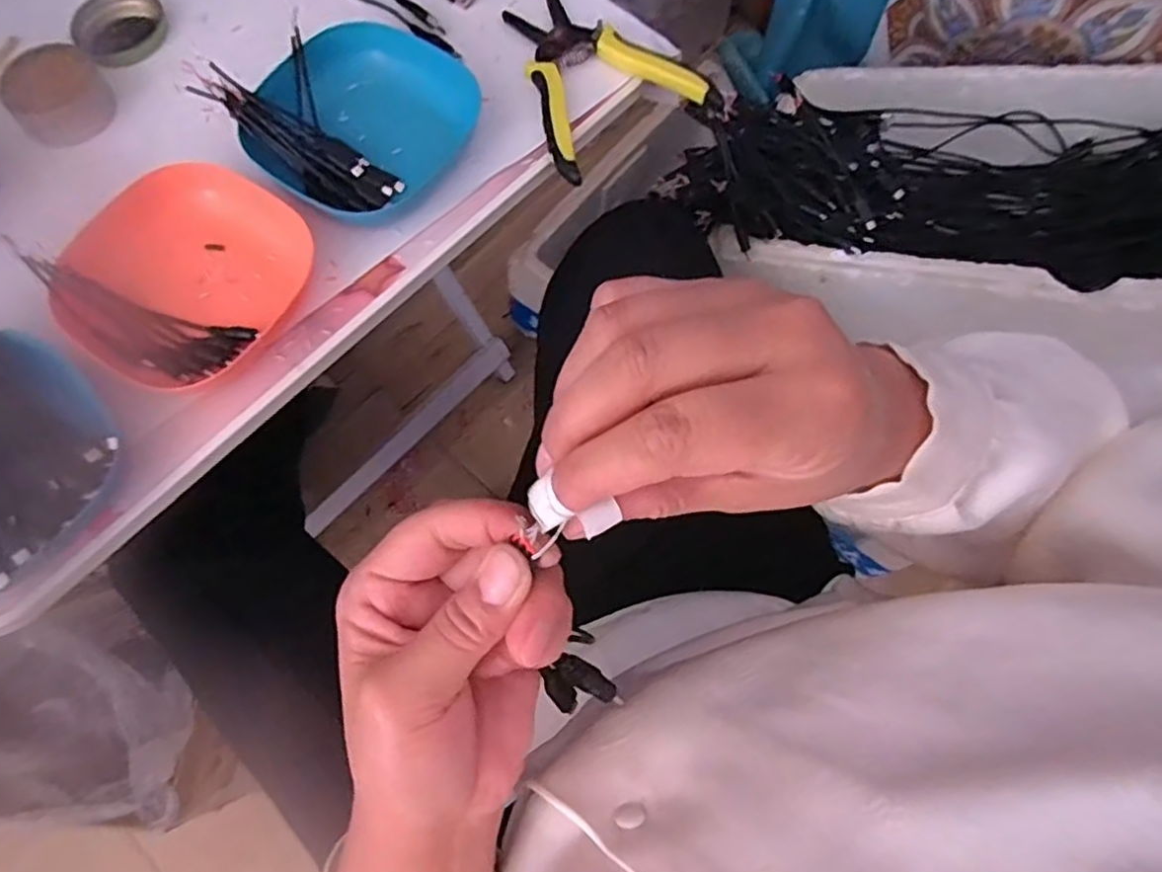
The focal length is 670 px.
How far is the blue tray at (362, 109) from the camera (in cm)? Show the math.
Edge pixels: (425, 40), (300, 200)
True size ≈ 13.4 cm
Size in pixels = √((425 - 300)² + (200 - 40)²) = 203 px
Distance = focal length × true size / size in pixels = 670 × 13.4 / 203 = 44.2 cm
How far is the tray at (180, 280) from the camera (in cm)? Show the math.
Edge pixels: (93, 358), (276, 194)
True size ≈ 14.8 cm
Size in pixels = √((276 - 93)² + (358 - 194)²) = 246 px
Distance = focal length × true size / size in pixels = 670 × 14.8 / 246 = 40.3 cm
